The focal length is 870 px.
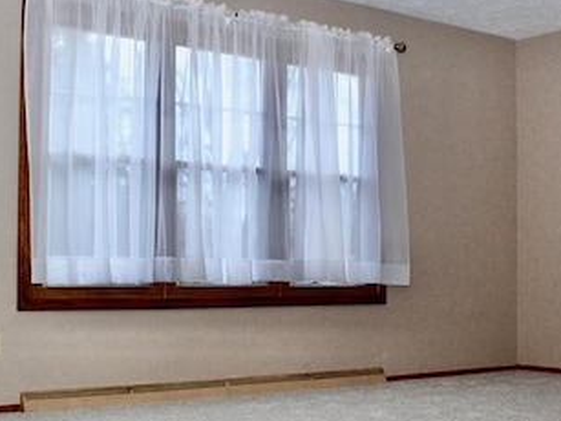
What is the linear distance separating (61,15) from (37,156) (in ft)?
2.35

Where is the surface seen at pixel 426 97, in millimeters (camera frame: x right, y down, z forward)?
(986, -755, 5982)

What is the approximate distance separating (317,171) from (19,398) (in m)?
2.11

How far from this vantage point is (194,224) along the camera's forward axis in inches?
182

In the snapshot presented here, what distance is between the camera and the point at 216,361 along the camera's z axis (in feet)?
16.0

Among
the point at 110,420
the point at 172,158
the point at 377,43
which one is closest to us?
the point at 110,420

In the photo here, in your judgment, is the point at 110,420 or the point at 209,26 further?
the point at 209,26

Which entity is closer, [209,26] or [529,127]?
[209,26]

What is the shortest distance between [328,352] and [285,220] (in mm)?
917

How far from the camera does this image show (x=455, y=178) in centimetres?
611

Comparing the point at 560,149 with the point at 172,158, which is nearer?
the point at 172,158

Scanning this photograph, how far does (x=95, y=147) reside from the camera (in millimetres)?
4323

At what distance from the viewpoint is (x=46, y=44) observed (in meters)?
4.26

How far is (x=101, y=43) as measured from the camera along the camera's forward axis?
4.42 meters

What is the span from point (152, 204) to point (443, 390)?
6.70 feet

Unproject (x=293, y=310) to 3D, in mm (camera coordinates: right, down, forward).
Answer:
(76, 601, 5215)

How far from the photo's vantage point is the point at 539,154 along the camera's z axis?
20.9 feet

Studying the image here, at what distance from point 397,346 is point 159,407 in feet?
6.36

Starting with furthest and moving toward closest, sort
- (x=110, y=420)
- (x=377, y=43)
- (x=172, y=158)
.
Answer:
(x=377, y=43) → (x=172, y=158) → (x=110, y=420)

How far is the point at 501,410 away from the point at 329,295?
1.38 metres

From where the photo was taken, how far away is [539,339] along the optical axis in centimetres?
628

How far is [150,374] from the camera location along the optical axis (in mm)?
4607

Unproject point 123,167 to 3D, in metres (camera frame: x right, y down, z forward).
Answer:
(-0.80, -0.22, 4.41)
